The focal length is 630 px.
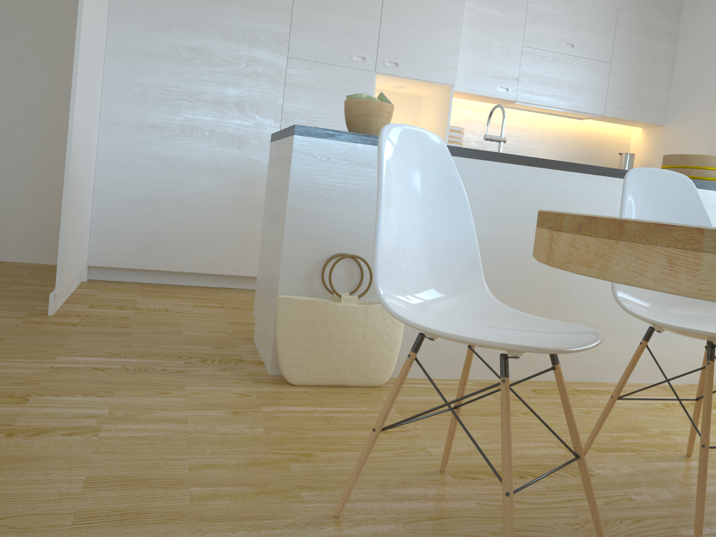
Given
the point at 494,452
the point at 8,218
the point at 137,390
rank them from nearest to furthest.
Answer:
the point at 494,452 → the point at 137,390 → the point at 8,218

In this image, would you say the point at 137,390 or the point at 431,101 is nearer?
the point at 137,390

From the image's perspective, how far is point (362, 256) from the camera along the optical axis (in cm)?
244

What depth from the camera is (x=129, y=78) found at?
3.75 m

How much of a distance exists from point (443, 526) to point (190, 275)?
3.02 metres

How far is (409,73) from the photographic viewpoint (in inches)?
167

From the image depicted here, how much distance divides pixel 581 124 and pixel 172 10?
137 inches

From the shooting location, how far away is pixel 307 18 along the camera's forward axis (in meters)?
3.99

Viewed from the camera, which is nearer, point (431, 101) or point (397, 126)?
point (397, 126)

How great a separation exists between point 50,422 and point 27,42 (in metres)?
3.32

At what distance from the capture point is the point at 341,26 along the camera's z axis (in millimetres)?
4061

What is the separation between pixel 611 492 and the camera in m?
1.72

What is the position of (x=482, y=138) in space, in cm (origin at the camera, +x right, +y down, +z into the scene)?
(102, -107, 510)

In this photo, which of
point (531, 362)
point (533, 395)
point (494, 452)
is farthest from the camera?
point (531, 362)

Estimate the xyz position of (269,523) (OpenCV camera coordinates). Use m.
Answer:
(-0.19, 0.54, 1.37)

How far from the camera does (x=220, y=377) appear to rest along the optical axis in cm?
231

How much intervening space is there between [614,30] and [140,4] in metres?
3.56

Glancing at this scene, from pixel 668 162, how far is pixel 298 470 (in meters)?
2.52

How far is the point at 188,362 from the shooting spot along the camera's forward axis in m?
2.45

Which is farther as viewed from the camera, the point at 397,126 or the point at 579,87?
the point at 579,87

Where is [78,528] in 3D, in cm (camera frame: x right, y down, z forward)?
(-55, 52, 128)

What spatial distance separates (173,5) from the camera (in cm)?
375

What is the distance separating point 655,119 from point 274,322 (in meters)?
4.12
